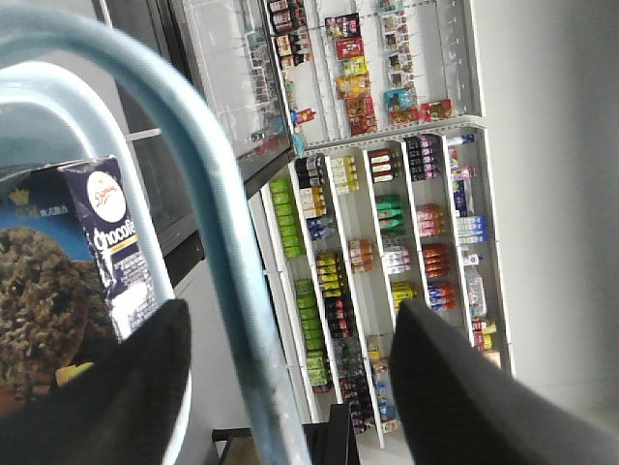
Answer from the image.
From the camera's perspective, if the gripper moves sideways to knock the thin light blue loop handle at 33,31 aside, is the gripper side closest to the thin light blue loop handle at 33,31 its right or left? Left
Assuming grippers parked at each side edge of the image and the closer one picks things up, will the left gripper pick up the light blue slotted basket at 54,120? Yes
